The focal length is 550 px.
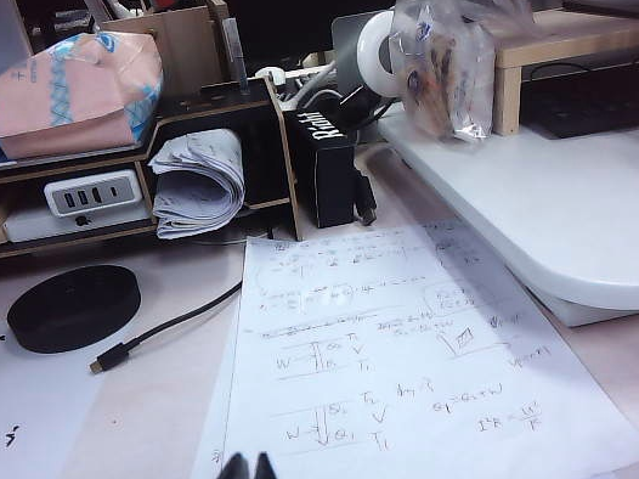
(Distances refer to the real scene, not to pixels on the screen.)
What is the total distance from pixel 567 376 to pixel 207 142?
1.102ft

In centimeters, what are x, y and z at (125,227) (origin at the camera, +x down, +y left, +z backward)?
(-1.0, 17.4, -49.3)

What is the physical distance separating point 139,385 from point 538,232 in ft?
0.925

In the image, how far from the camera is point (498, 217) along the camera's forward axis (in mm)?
394

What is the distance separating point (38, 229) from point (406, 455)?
379 mm

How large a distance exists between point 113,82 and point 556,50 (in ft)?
1.270

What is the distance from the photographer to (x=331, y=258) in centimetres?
48.3

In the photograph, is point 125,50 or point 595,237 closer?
point 595,237

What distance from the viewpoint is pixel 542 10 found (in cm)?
73.5

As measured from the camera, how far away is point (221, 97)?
23.63 inches

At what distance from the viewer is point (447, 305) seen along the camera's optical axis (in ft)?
1.310

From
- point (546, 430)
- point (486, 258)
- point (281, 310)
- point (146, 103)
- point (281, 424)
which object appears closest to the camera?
point (546, 430)

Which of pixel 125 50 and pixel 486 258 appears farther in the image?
pixel 125 50

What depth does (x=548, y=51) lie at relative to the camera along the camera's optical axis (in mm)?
506

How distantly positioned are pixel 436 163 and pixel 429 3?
0.145 meters

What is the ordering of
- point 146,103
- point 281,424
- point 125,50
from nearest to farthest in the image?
point 281,424
point 146,103
point 125,50

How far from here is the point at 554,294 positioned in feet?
1.084

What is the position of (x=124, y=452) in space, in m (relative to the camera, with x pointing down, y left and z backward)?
(0.121, 0.111, -0.312)

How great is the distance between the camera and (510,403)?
1.020ft

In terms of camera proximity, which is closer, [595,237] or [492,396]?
[492,396]

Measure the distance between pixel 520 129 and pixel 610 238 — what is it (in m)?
0.227

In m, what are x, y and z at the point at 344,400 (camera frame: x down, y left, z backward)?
(0.095, -0.015, -0.326)

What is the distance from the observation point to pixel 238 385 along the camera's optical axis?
0.347m
